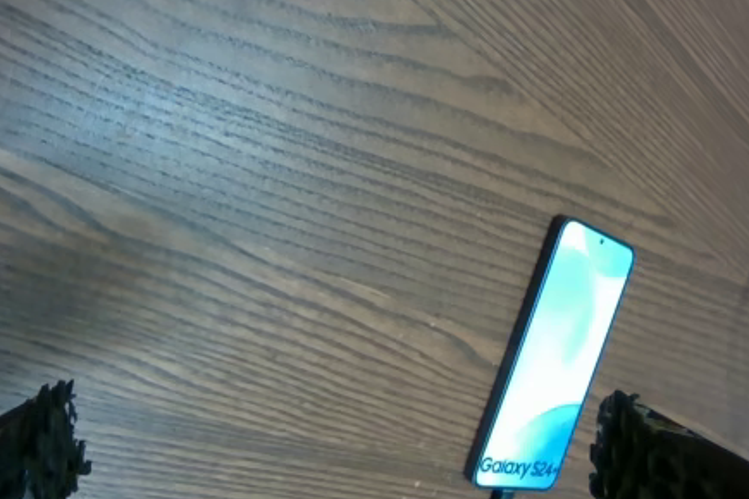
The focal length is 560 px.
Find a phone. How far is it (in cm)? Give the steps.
Position in the image: (584, 269)
Edge pixels: (504, 490), (597, 231)
Size in the image = √((597 - 504)² + (490 - 231)²) = 275 px
True size ≈ 15.6 cm
Depth = focal length · true size / size in the image = 560 · 15.6 / 275 = 31.8 cm
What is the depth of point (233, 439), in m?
0.23
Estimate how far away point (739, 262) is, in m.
0.43
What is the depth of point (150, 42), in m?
0.19
